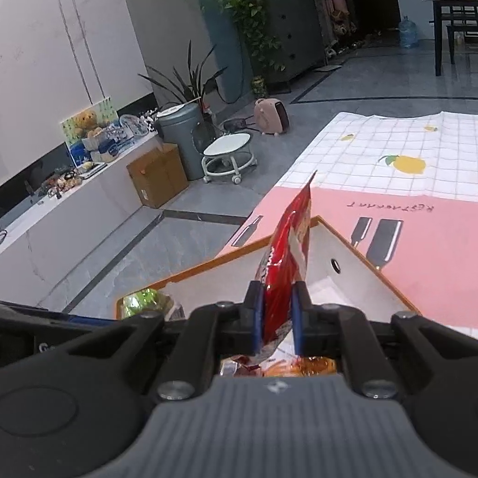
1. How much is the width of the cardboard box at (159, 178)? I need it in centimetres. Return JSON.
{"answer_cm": 27.2}
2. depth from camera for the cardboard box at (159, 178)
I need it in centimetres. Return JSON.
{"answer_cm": 171.8}
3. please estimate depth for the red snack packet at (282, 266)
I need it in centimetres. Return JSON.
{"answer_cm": 13.6}
